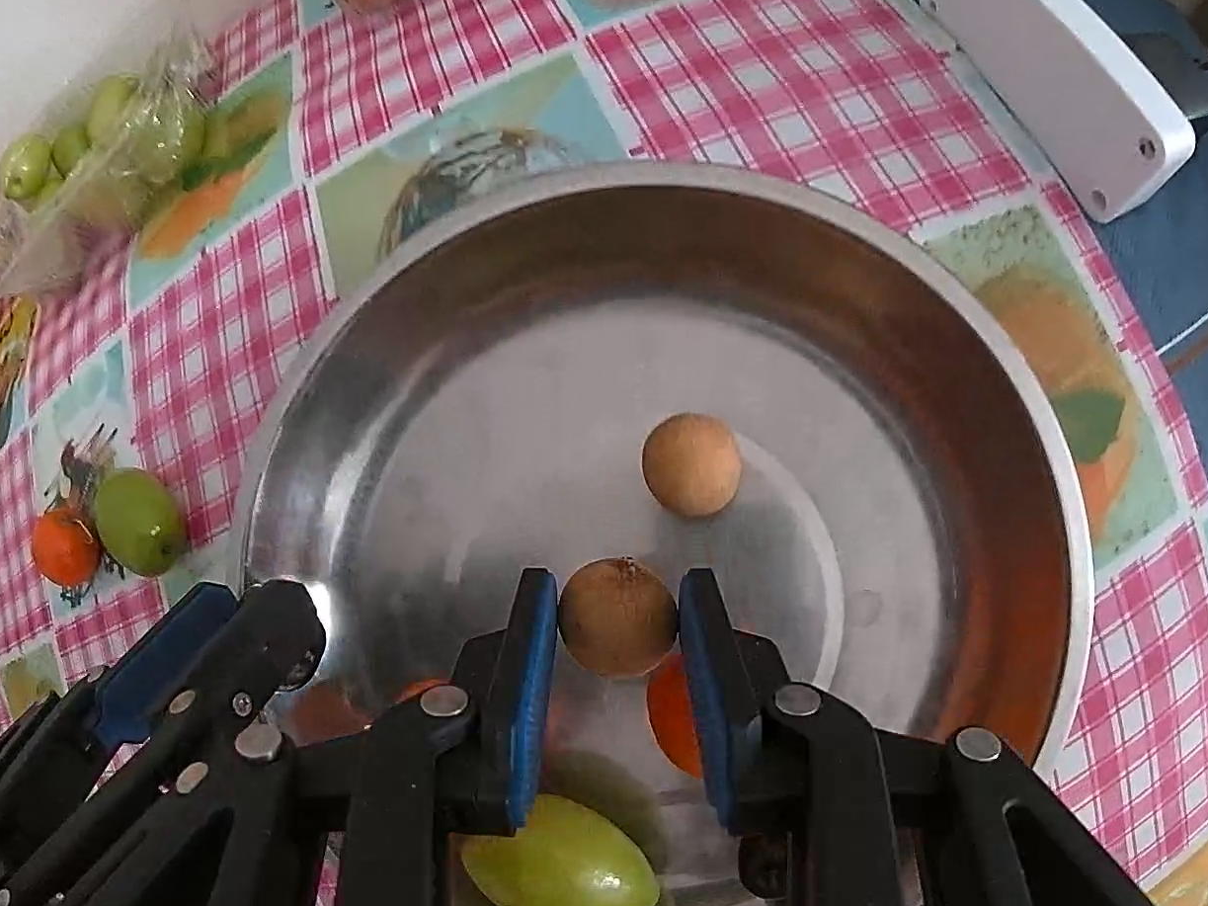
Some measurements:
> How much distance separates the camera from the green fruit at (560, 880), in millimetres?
Depth: 123 millimetres.
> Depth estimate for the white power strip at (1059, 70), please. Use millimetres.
It's roughly 133 millimetres from the lens.
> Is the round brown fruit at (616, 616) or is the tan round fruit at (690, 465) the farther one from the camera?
The farther one is the tan round fruit.
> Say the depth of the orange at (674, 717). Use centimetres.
13 centimetres from the camera.
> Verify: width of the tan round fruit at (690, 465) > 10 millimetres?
Yes
